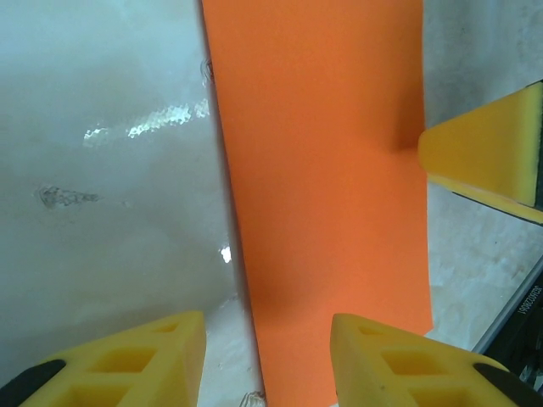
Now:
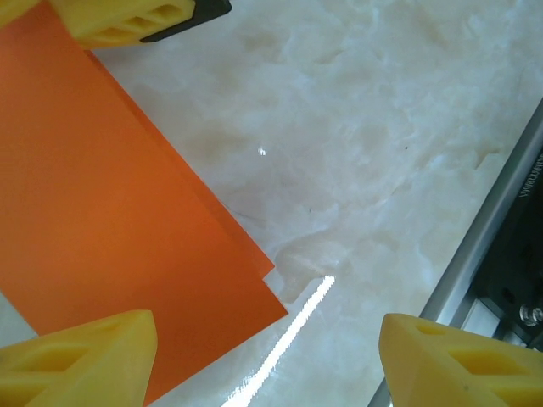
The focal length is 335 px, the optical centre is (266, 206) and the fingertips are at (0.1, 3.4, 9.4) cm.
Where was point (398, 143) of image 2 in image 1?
[494, 236]
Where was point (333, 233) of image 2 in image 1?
[442, 291]
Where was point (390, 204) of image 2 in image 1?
[473, 284]
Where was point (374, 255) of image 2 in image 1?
[451, 320]
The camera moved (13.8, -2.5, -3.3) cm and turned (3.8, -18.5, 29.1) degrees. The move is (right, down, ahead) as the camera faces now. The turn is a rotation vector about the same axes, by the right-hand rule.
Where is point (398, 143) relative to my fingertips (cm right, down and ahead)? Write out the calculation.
Same point in image 1: (494, 236)
Lens distortion: small
Corrected for the turn = (494, 236) rotated by (-3.8, 18.5, -29.1) degrees = (684, 83)
Shift in x = 684 − 398 = 286 px
Pixels from centre = 684 − 266 = 418 px
Depth = (focal length × move right − pixels from centre × move ahead) / shift = (335 × 13.8 − 418 × (-3.3)) / 286 = (4623 − (-1379.4)) / 286 = 6002.4 / 286 = 21.0 cm
Right of the camera = (x − centre x) × depth / focal length = (398 − 266) × 21.0 / 335 = 8.3 cm
Down from the camera = (y − centre y) × depth / focal length = (143 − 206) × 21.0 / 335 = -3.9 cm
Offset = (right, down, depth) − fingertips = (8.3, -3.9, 21.0) − (0.1, 3.4, 9.4) = (8.2, -7.3, 11.6) cm
Is that point where the fingertips would close? no
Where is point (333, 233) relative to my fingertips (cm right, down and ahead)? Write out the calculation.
Same point in image 1: (442, 291)
Lens distortion: small
Corrected for the turn = (442, 291) rotated by (-3.8, 18.5, -29.1) degrees = (650, 183)
Shift in x = 650 − 333 = 317 px
Pixels from centre = 650 − 266 = 384 px
Depth = (focal length × move right − pixels from centre × move ahead) / shift = (335 × 13.8 − 384 × (-3.3)) / 317 = (4623 − (-1267.2)) / 317 = 5890.2 / 317 = 18.6 cm
Right of the camera = (x − centre x) × depth / focal length = (333 − 266) × 18.6 / 335 = 3.7 cm
Down from the camera = (y − centre y) × depth / focal length = (233 − 206) × 18.6 / 335 = 1.5 cm
Offset = (right, down, depth) − fingertips = (3.7, 1.5, 18.6) − (0.1, 3.4, 9.4) = (3.6, -1.9, 9.2) cm
Is that point where the fingertips would close? no
